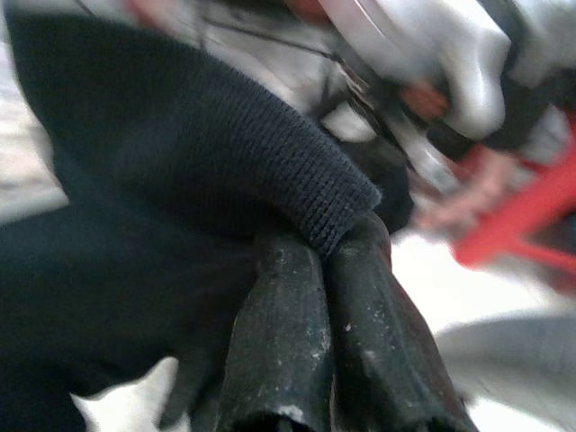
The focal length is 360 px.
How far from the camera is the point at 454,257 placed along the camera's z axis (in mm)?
965

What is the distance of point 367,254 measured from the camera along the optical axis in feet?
0.226

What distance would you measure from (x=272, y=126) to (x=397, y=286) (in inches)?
1.62

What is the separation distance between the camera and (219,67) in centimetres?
8.2

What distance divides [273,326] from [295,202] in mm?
27

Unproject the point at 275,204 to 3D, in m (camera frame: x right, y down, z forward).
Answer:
(-0.003, -0.003, 0.077)

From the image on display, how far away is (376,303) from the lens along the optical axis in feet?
0.198

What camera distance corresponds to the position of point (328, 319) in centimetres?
6.1

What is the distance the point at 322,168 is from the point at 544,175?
93.6 centimetres

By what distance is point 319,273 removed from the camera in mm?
68

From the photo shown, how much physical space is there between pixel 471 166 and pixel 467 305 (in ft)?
1.126

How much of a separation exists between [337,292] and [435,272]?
0.949 meters

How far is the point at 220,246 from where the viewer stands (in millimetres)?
106

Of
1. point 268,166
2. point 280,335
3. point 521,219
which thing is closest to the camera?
point 280,335

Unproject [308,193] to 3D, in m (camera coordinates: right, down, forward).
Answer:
(0.004, -0.005, 0.073)

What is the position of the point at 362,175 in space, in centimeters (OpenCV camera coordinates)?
(1.5, -0.9, 7.4)

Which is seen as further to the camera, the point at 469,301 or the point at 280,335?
the point at 469,301

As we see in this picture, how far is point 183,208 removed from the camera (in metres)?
0.102

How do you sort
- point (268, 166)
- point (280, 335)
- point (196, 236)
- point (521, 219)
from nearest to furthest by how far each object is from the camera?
point (280, 335) → point (268, 166) → point (196, 236) → point (521, 219)

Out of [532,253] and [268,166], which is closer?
[268,166]

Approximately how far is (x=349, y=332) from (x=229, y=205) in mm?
47

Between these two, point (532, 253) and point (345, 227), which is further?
point (532, 253)

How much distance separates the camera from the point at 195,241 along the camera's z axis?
109mm
